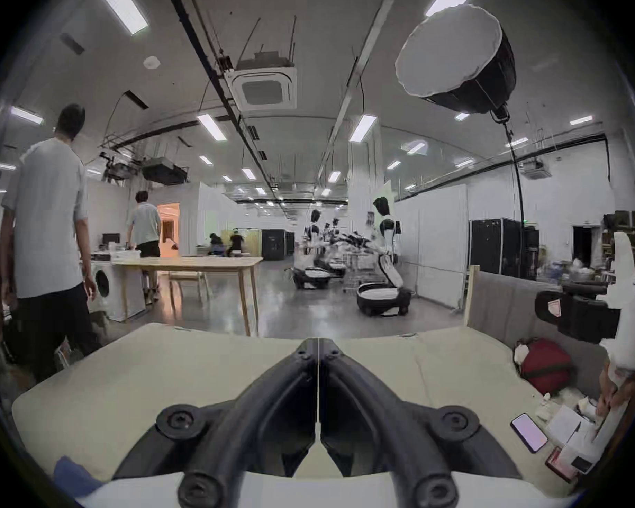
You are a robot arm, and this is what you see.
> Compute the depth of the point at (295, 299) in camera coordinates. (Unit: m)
It's roughly 3.19 metres from the lens.
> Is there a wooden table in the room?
Yes, there is.
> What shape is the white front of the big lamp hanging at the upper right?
It is roughly round.
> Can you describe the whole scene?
This is a large indoor workspace with white walls, a shiny grey floor and bright ceiling lights. Black gripper jaws are in the foreground over a pale surface, with a wooden table and several robots further back. A few people are on the left side of the room.
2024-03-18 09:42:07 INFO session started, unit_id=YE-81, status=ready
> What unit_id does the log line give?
YE-81
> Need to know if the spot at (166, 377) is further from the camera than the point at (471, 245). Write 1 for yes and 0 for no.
0
